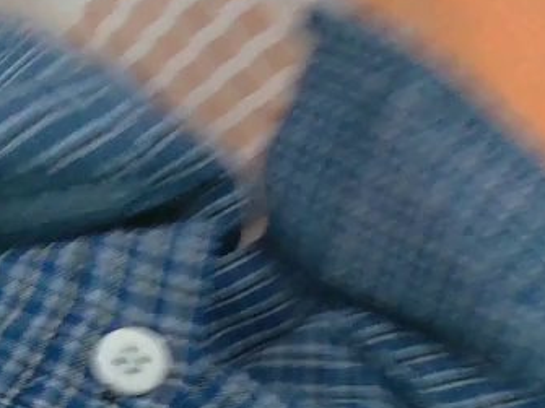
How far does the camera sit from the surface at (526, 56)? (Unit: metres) About 0.339 m.
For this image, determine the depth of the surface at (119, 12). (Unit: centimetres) About 24.0 cm.
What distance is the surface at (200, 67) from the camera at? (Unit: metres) About 0.251 m.
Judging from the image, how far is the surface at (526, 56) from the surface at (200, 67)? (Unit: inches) About 7.3 in.
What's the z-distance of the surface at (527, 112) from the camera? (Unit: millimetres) About 331 mm.
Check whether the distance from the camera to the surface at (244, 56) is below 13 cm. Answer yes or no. No.
